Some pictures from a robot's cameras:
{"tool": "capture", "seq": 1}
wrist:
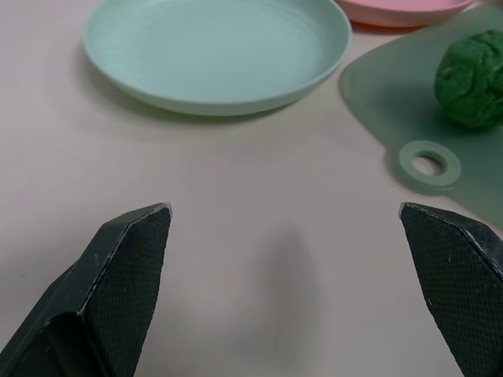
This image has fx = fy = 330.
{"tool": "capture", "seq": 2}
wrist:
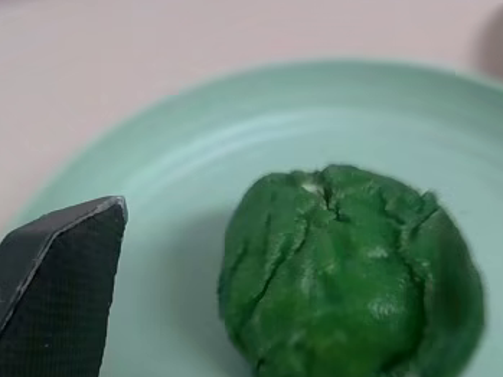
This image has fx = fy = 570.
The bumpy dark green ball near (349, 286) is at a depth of 11.3 cm.
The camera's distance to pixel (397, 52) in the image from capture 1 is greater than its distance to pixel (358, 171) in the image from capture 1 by 7.2 cm.
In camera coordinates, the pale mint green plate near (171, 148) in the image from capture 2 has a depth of 19.5 cm.
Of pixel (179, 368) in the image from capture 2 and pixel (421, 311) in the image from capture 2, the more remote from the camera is pixel (179, 368) in the image from capture 2.
